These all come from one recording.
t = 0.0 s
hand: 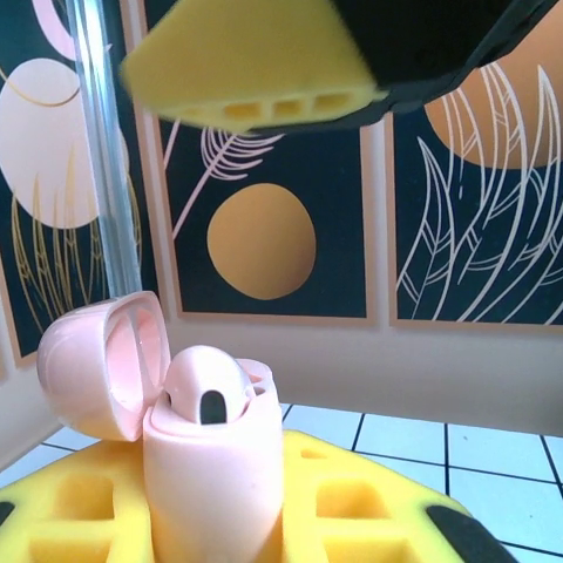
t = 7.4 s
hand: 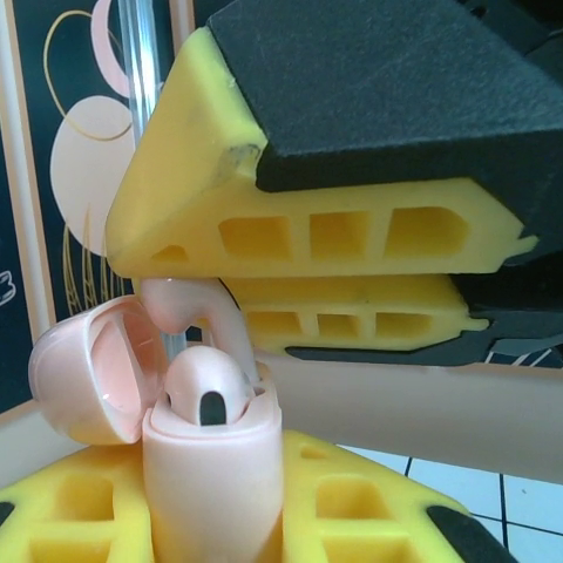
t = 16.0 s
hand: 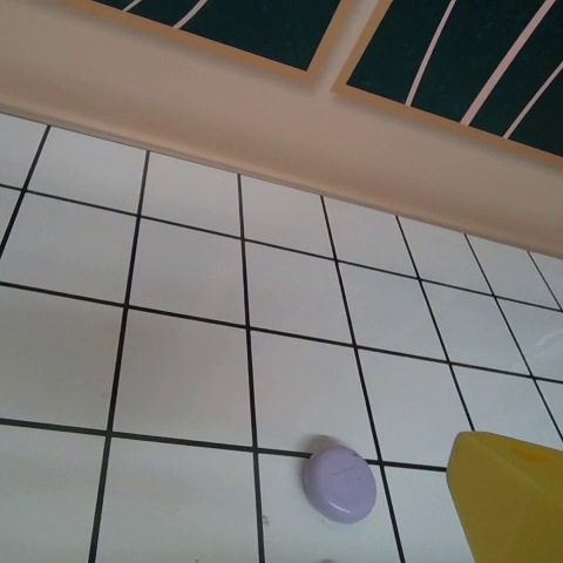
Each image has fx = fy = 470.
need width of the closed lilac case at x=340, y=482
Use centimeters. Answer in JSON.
{"result_cm": 5.1}
